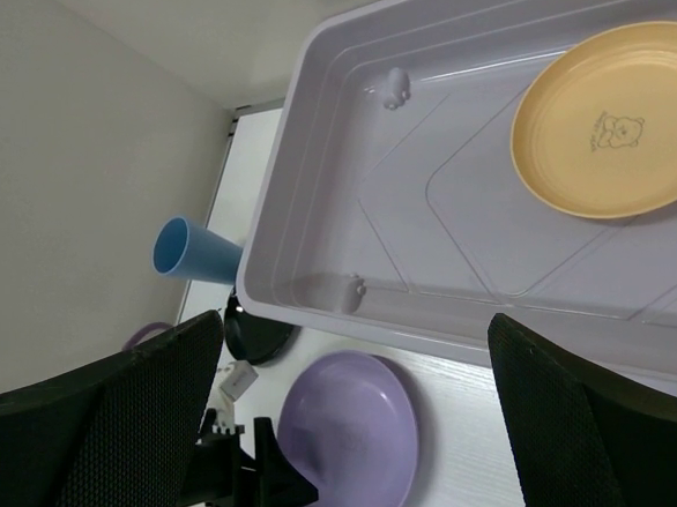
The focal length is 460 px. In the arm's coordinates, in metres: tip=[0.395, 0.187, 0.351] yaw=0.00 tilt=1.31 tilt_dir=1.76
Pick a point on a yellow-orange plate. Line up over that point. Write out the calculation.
Yellow-orange plate: at (622, 127)
Where the gripper would land: (584, 396)
Offset right in the image ≈ 0.076 m
Offset up in the image ≈ 0.244 m
Image right, in the arm's axes = (cos(yaw), sin(yaw)) = (cos(0.00), sin(0.00)) = (1.000, 0.000)
Image up, in the arm's axes = (-sin(yaw), cos(yaw)) = (0.000, 1.000)
Move = offset right * image right + offset up * image up = 0.076 * (1.000, 0.000) + 0.244 * (0.000, 1.000) = (0.076, 0.244) m
Target = tip + move = (0.395, 0.187) + (0.076, 0.244) = (0.471, 0.431) m
Distance to move = sqrt(0.076^2 + 0.244^2) = 0.256 m
Lined up before the move (within 0.02 m)? 0.256 >= 0.02, so no
